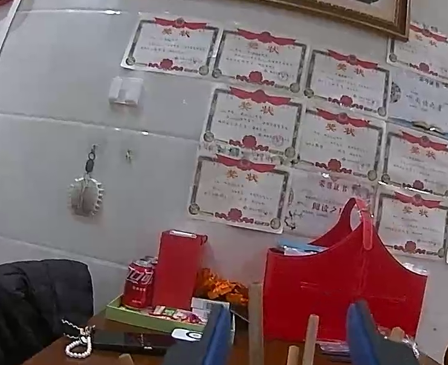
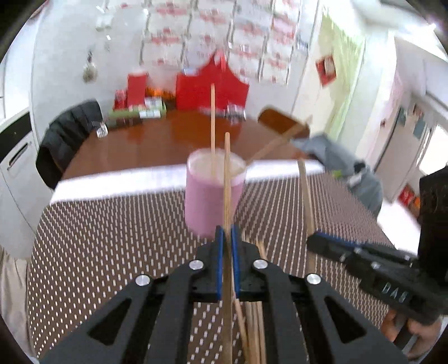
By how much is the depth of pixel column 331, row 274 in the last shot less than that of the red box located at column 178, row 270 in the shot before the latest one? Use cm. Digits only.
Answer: 67.0
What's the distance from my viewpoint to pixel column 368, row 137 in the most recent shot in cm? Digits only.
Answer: 148.0
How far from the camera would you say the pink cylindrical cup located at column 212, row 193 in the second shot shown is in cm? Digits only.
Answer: 20.7
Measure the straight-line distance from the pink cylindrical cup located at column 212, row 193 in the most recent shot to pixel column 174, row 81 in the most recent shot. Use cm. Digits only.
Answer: 96.7
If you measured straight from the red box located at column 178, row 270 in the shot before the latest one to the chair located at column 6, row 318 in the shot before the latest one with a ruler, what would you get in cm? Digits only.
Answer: 44.9
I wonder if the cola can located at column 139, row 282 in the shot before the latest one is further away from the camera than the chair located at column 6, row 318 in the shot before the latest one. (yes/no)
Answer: Yes.
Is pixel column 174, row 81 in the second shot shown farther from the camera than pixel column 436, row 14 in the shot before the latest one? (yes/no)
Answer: No.
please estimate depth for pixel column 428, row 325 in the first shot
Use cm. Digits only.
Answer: 98.0
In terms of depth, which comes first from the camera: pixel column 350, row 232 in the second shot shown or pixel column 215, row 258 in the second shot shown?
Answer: pixel column 215, row 258 in the second shot shown
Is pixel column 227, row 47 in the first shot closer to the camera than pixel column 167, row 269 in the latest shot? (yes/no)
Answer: No.
